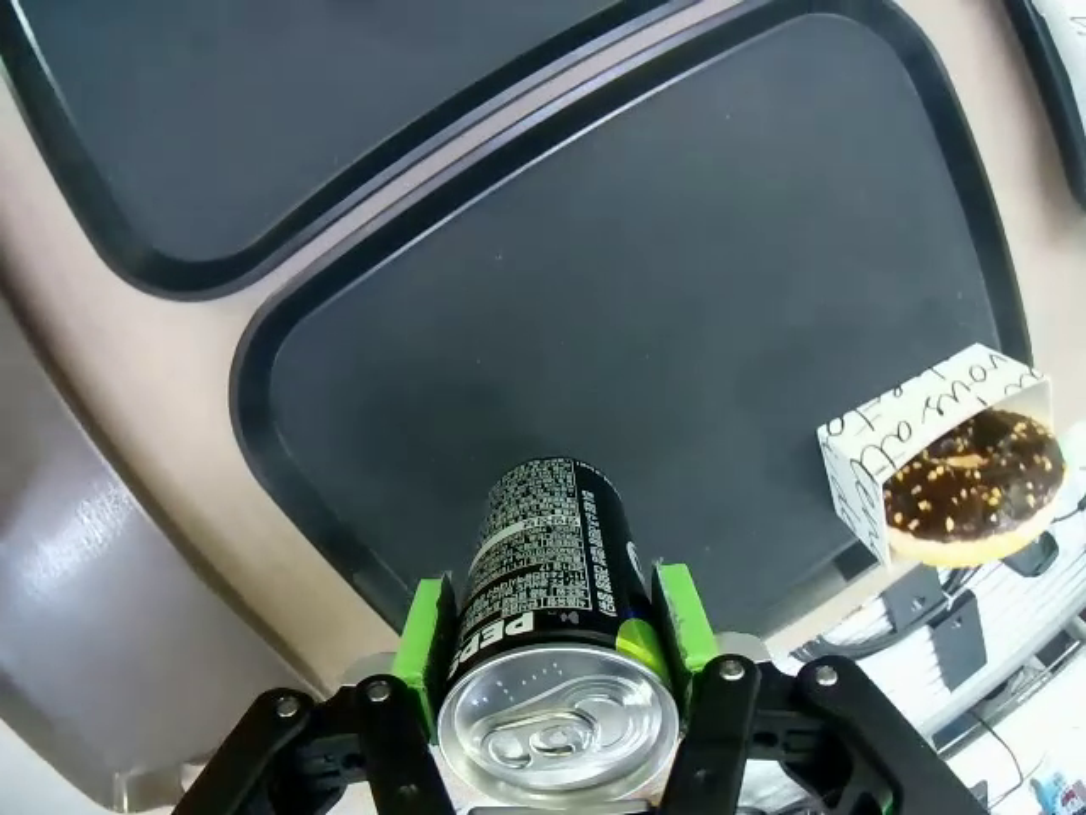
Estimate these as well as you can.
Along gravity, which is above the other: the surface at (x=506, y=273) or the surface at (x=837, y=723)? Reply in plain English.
The surface at (x=837, y=723) is higher.
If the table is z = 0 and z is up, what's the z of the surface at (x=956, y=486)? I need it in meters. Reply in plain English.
It's 0.068 metres up.
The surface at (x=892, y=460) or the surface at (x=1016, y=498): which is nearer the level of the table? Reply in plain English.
The surface at (x=892, y=460) is lower.
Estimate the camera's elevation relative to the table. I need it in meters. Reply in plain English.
The camera is at 0.229 metres.
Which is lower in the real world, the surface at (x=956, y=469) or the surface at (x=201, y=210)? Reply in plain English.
The surface at (x=201, y=210) is lower.
